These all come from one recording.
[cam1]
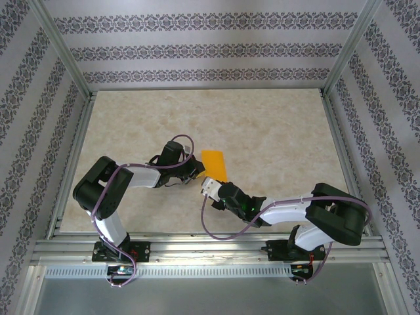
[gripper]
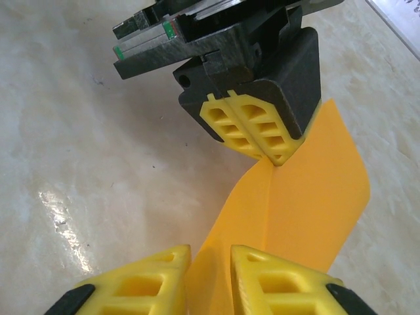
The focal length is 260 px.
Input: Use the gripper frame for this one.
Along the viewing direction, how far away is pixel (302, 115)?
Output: About 4.4 in.
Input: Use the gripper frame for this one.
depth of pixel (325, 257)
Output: The camera is 7.0 in from pixel (325, 257).
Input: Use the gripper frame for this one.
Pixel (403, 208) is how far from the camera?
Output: 9.6 in or so.
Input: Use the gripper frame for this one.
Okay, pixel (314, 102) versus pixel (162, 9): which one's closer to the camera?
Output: Closer: pixel (162, 9)
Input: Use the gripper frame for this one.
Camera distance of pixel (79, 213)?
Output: Roughly 5.2 in from the viewpoint.
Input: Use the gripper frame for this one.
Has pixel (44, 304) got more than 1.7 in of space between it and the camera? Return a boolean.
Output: True
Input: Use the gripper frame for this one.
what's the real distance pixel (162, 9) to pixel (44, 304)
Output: Around 5.2 in, point to point.
